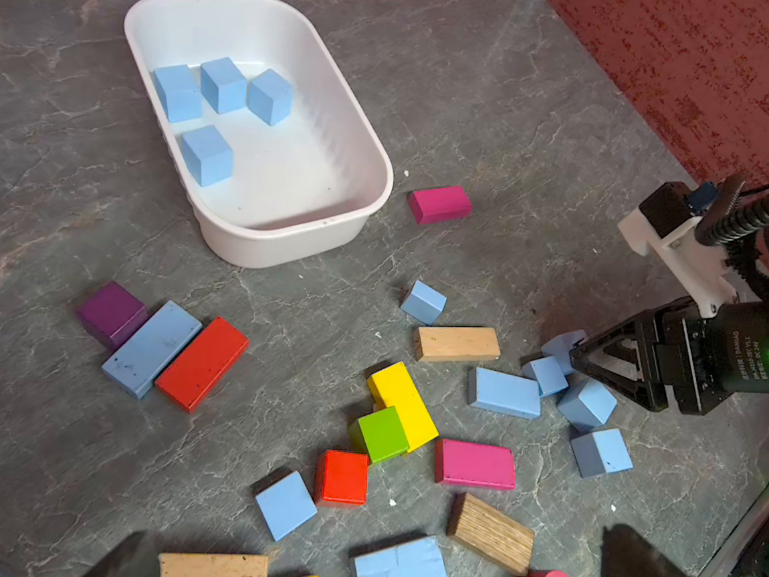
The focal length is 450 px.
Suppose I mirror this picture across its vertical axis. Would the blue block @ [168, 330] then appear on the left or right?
right

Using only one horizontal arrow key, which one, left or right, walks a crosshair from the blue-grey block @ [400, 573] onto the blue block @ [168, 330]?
left

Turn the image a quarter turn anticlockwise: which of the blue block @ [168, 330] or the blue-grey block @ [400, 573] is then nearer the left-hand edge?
the blue block

